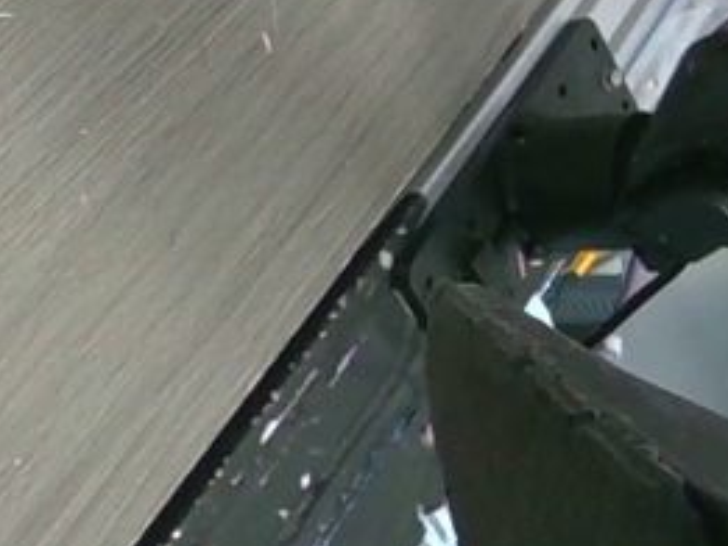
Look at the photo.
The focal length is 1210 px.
The distance from the camera to the surface at (336, 394) is 0.510 meters.
The straight-line distance between the surface at (416, 93) and the surface at (545, 9) is 0.114 meters.
The estimated distance from the surface at (154, 282) to the surface at (336, 394) is 0.105 meters.
Measured from the camera, the surface at (154, 282) is 0.440 meters away.
Comparing the surface at (416, 93) and the surface at (154, 65), the more distant object is the surface at (416, 93).
The surface at (311, 480) has a depth from the camera of 0.498 meters.
The Euclidean distance from the surface at (154, 65) to the surface at (562, 268) measures 0.244 meters.
